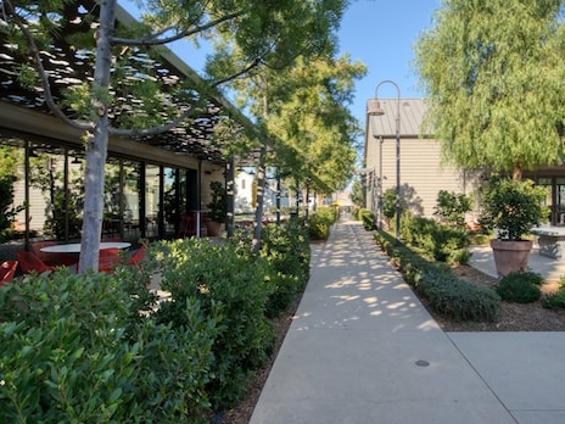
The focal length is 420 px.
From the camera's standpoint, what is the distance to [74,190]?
36.6 feet

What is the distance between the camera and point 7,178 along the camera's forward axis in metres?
8.96

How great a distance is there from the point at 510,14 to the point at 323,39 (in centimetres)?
1228

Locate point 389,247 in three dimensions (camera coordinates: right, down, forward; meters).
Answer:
(3.05, 1.02, 11.61)

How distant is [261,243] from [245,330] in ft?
11.7

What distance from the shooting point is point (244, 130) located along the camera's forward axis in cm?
613

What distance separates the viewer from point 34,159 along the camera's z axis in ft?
32.8

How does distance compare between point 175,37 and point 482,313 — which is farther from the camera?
point 482,313

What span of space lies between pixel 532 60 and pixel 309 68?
9.78m

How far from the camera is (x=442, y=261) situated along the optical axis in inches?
404

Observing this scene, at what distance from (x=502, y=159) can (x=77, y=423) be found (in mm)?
14849

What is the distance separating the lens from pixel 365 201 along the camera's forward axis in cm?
3605

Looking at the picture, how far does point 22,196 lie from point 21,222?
558 mm

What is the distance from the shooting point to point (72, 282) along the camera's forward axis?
92.5 inches

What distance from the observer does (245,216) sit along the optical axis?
31.6m

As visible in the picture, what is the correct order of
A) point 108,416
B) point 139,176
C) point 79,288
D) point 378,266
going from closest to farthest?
point 108,416
point 79,288
point 378,266
point 139,176

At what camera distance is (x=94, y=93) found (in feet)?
9.51

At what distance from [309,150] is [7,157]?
6397 mm

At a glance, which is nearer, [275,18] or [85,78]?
[275,18]

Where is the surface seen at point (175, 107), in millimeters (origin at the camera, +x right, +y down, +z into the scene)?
(-2021, -2009, 8183)

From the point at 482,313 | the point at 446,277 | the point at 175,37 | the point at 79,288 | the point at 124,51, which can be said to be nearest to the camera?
the point at 79,288

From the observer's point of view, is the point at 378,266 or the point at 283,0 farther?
the point at 378,266

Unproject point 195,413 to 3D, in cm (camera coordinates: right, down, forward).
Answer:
(-51, 120, 258)
